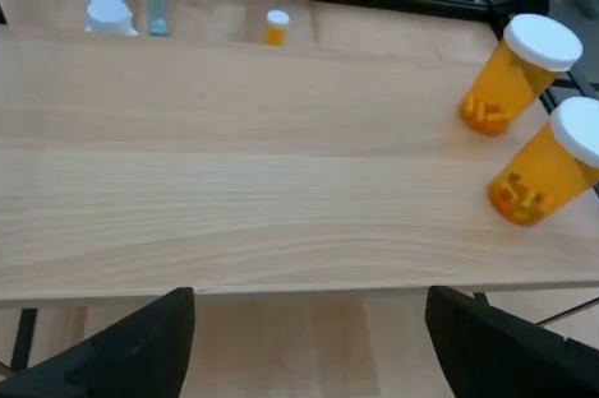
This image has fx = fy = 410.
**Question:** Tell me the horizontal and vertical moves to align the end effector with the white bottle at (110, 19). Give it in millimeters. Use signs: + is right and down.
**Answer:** -161, -107

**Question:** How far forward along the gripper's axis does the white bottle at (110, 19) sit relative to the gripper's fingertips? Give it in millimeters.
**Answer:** 338

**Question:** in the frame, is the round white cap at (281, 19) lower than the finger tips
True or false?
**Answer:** False.

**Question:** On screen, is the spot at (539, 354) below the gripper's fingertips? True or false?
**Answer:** True.

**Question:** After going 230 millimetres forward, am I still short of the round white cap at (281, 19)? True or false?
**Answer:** True.

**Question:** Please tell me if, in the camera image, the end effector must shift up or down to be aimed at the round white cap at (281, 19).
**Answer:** up

